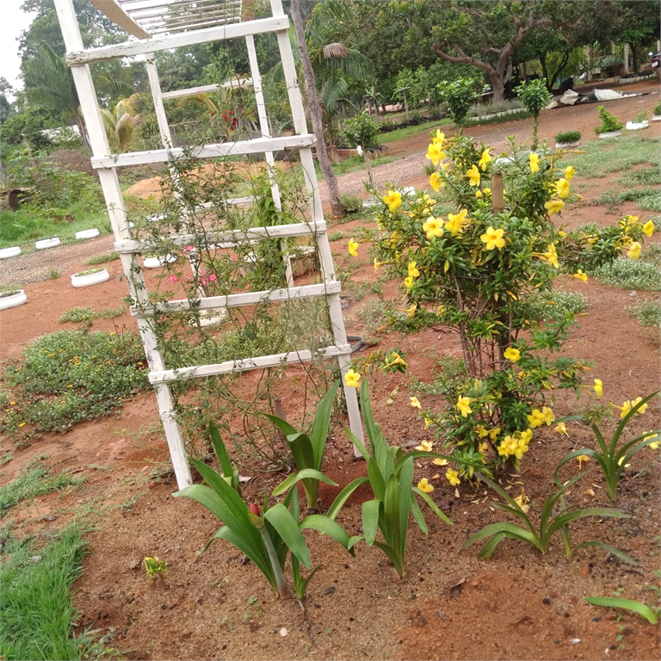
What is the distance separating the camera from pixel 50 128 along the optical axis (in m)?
28.7

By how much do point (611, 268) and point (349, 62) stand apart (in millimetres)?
15865

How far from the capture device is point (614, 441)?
2.16 m

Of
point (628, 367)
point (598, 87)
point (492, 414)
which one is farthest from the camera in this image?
point (598, 87)

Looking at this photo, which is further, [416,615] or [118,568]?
[118,568]

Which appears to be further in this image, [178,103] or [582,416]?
[178,103]

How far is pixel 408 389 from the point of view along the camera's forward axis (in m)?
3.52

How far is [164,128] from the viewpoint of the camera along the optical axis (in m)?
4.28

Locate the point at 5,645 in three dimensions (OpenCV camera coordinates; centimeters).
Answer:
(-111, 108, 205)

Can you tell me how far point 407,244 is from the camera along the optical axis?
2.34 m

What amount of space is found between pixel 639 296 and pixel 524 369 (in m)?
2.59

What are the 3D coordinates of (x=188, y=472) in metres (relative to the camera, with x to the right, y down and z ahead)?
(-0.69, 0.69, 2.90)

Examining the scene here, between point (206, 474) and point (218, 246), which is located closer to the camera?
point (206, 474)

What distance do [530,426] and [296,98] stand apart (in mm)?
1609

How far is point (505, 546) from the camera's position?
2145 millimetres

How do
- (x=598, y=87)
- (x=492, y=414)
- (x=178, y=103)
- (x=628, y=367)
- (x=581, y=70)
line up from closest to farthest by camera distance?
(x=492, y=414) → (x=628, y=367) → (x=178, y=103) → (x=598, y=87) → (x=581, y=70)

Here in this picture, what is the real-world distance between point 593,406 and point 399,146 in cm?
1795

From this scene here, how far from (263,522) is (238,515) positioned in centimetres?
10

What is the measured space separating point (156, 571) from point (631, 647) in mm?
1633

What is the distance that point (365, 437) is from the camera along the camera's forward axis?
2.99m

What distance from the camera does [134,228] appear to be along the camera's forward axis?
2.57 metres

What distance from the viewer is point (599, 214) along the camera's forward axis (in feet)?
21.4

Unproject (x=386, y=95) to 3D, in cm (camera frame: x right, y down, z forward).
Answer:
(244, -1036, 2652)
